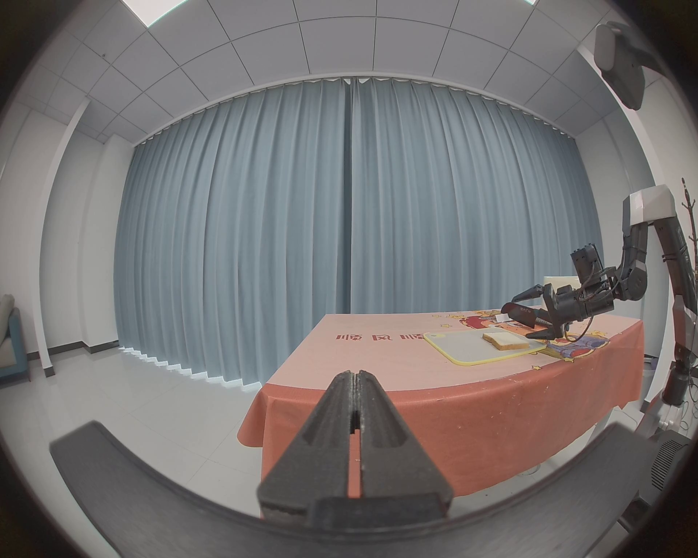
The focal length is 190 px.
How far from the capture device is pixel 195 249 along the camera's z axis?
52.51 inches

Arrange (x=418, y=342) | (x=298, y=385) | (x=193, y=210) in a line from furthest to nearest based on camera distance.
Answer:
(x=193, y=210) → (x=418, y=342) → (x=298, y=385)

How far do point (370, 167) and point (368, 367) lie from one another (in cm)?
140.3

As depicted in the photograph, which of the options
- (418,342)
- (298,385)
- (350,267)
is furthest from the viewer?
(350,267)

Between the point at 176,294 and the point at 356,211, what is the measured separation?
5.673 feet

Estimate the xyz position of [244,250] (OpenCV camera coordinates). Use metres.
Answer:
(-0.797, -0.212, 1.331)

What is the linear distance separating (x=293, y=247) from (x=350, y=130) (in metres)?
1.068

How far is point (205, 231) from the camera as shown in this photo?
133.4cm

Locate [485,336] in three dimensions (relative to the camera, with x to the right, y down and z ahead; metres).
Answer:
(0.327, 0.141, 0.384)

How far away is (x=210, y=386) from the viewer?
1.223m

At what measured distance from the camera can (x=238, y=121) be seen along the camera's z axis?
4.367 feet

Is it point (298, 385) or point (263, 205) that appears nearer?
point (298, 385)

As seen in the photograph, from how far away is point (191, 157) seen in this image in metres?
1.354

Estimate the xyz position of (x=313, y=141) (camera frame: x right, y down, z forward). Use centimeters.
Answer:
(-27.8, -108.7, 129.6)

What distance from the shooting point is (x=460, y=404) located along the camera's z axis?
7.76 inches

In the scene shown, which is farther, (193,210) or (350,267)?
(193,210)

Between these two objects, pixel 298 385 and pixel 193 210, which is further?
pixel 193 210

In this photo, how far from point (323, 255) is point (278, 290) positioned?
0.417 meters

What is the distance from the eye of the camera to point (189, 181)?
1.347m

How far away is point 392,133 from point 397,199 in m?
0.616

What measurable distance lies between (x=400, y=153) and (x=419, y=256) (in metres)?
0.832

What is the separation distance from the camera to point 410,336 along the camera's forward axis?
477mm

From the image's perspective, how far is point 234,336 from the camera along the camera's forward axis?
1.324 metres
